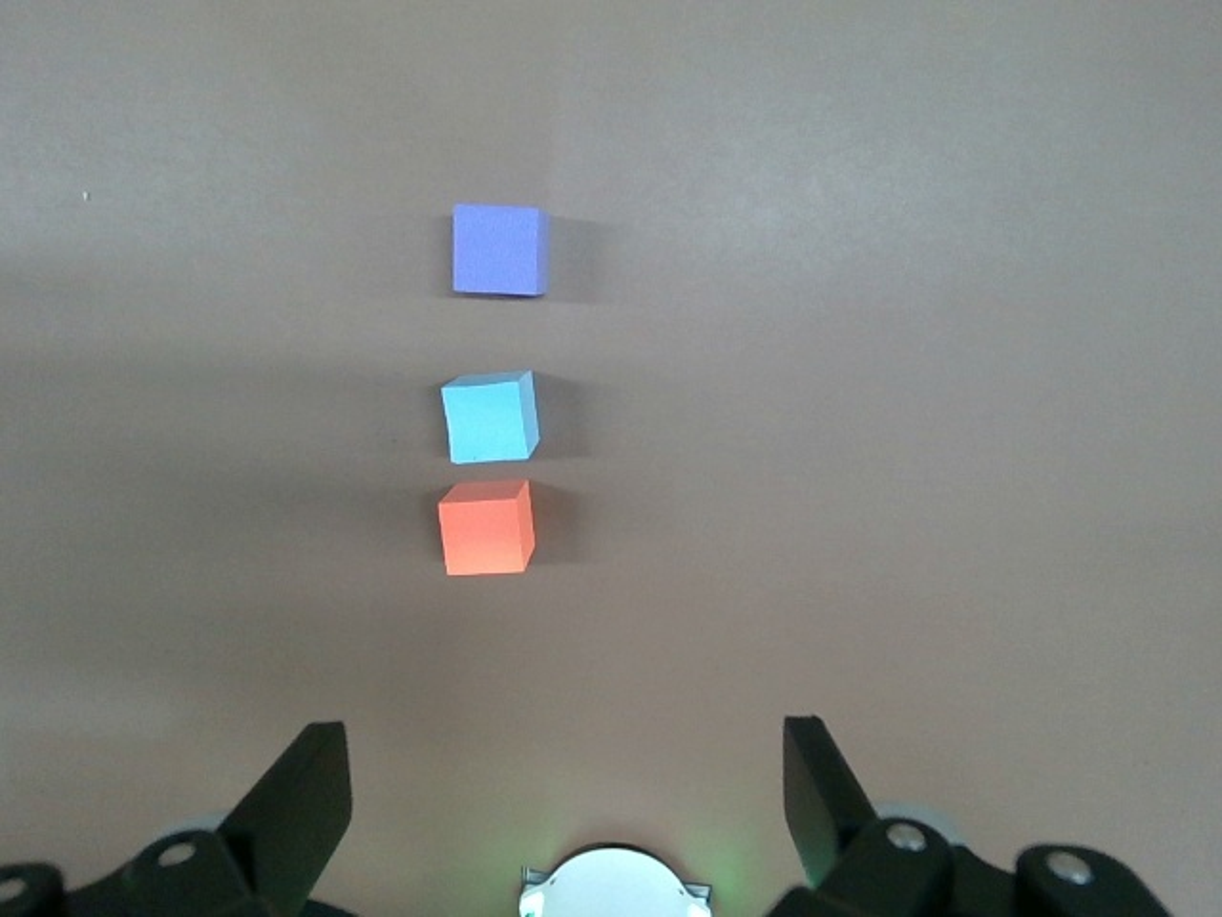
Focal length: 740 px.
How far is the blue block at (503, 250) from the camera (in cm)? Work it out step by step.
Real span ≈ 6.6 cm
Endpoints: (453, 250), (547, 250)
Span in the image = 547 - 453 = 94 px
Distance from the camera = focal length · real span / span in the image = 740 · 6.6 / 94 = 52.0 cm
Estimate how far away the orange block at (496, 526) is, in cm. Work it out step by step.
Real span ≈ 7.0 cm
Endpoints: (442, 529), (532, 525)
Span in the image = √((532 - 442)² + (529 - 525)²) = 90 px
Distance from the camera = focal length · real span / span in the image = 740 · 7.0 / 90 = 57.6 cm
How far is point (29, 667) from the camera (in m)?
0.683
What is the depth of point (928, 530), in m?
0.621
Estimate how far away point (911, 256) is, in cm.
56.7
